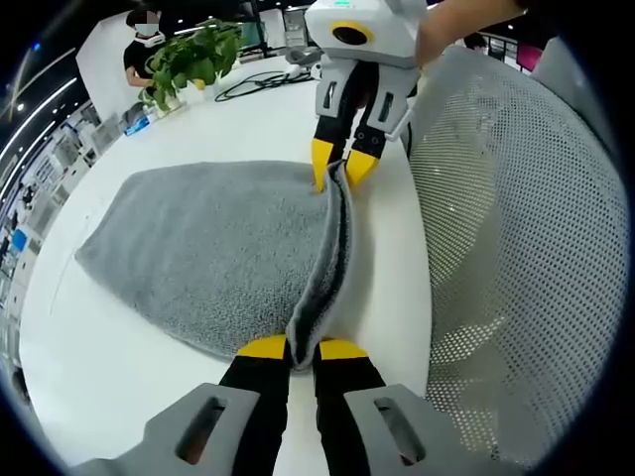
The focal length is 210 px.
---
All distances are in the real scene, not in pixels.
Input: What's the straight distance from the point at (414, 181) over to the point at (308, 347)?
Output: 19.2 cm
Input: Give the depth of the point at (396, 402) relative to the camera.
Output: 4.6 cm
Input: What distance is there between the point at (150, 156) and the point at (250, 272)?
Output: 41.3 cm
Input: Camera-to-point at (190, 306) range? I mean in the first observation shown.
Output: 12.9 cm
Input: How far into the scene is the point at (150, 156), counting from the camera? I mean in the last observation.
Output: 33.1 cm
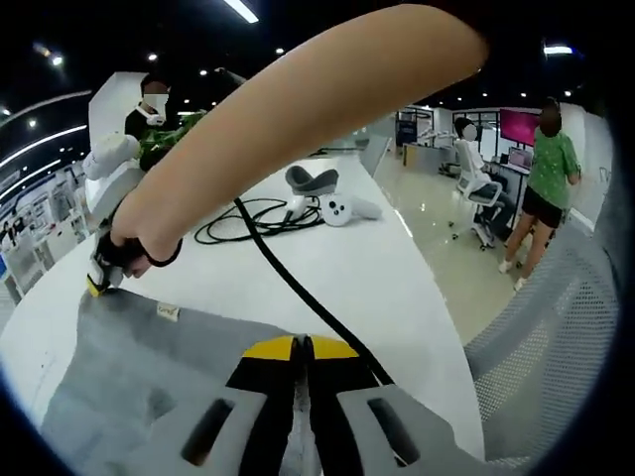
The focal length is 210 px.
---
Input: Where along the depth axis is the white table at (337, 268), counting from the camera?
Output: 31.5 cm
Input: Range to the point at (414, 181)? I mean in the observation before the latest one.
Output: 20.0 cm
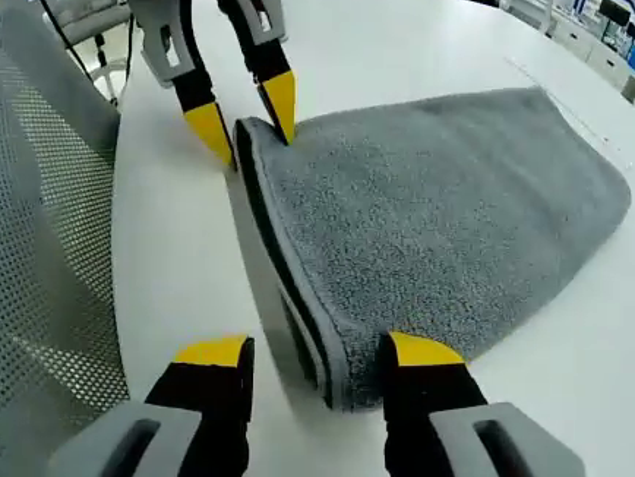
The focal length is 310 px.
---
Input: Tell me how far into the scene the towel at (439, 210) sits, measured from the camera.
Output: 16.9 cm
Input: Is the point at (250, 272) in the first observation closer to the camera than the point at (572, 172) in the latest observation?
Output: Yes
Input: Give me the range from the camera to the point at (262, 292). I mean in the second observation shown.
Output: 27.5 cm
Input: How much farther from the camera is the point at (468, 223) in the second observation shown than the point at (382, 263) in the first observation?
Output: 210.6 cm
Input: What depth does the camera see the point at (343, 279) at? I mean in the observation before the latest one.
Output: 29.0 cm
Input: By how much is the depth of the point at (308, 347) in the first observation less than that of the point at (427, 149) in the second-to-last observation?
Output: 468.1 cm
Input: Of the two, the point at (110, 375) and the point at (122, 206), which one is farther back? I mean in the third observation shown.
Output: The point at (122, 206)
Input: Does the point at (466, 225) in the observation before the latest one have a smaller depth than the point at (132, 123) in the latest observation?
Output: No
